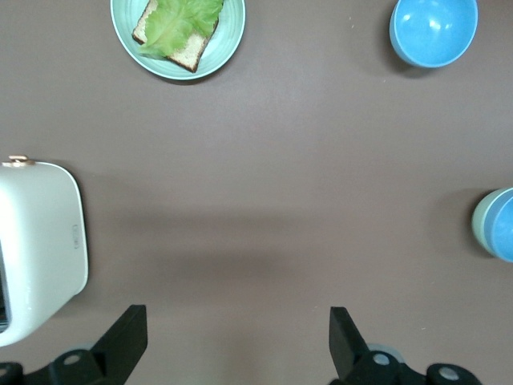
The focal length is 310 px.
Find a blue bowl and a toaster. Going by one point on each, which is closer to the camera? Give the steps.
Blue bowl: at (431, 31), depth ≈ 51.2 cm
Toaster: at (43, 248), depth ≈ 40.9 cm
Comparison: 40.9 < 51.2
Closer to the camera: toaster
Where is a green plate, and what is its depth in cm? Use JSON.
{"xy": [227, 44], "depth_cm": 48.9}
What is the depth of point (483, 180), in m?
0.579
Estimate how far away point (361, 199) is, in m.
0.564
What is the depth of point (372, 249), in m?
0.582
